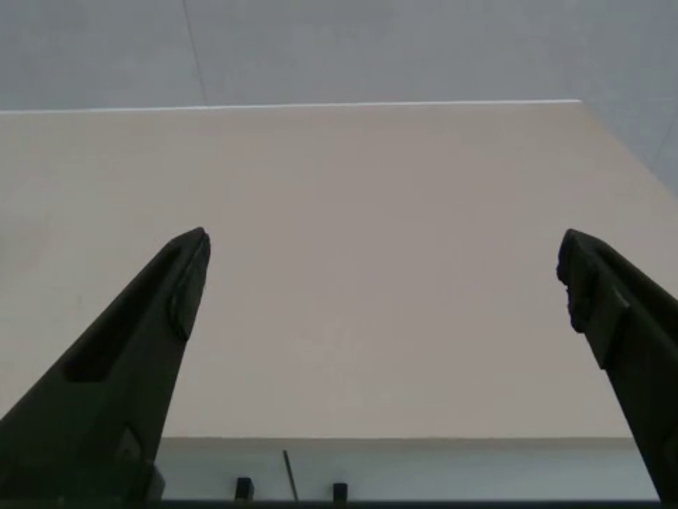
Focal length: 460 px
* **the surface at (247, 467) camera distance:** 32.4 cm
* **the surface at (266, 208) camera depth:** 50.0 cm
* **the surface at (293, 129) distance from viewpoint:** 63.0 cm
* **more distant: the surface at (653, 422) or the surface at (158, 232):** the surface at (158, 232)
